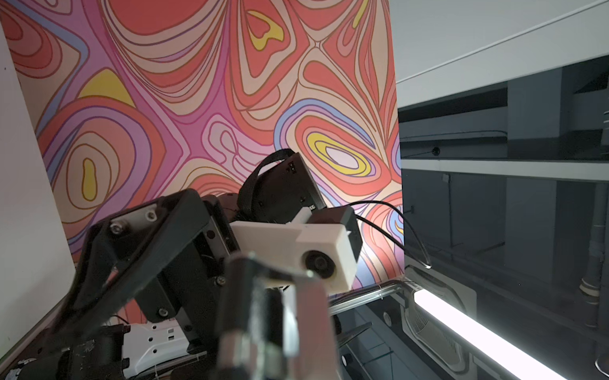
Which sits further from the lens, the surface at (512, 286) or the surface at (90, 363)?
=> the surface at (512, 286)
Guess how far the surface at (17, 157) is from the lens.
=> approximately 17.8 inches
How far is the surface at (313, 160) from me, looking through this camera?
=> approximately 31.2 inches
Estimate the true distance between the surface at (90, 363) and the surface at (145, 369).
=> approximately 2.9 inches
